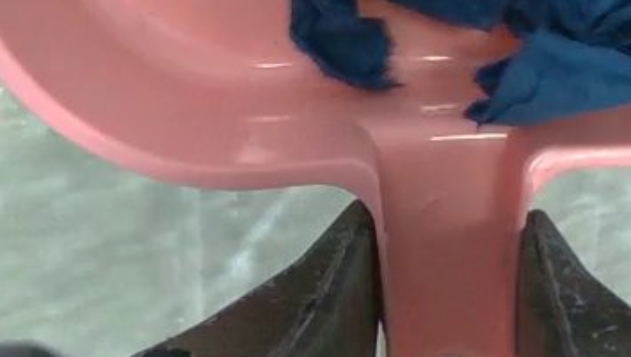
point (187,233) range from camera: 46.9 centimetres.
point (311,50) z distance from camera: 14.4 centimetres.
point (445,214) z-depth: 13.2 centimetres.
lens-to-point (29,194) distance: 44.3 centimetres.
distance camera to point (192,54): 14.7 centimetres.
